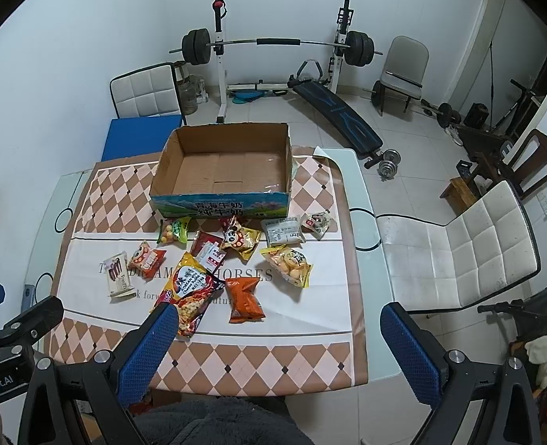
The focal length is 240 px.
viewer distance to the point at x=452, y=118	200.3 centimetres
camera range to the point at x=337, y=378	41.8 centimetres
distance camera to the point at x=231, y=50	177.7 centimetres
the point at x=460, y=234 depth	83.0 centimetres
estimated depth of the point at x=304, y=182	67.6 centimetres
camera range to the point at x=456, y=148	194.9 centimetres
measured depth of the point at x=186, y=252	53.0 centimetres
estimated 3D distance, the point at x=231, y=50 to the point at x=186, y=252	205.9 centimetres
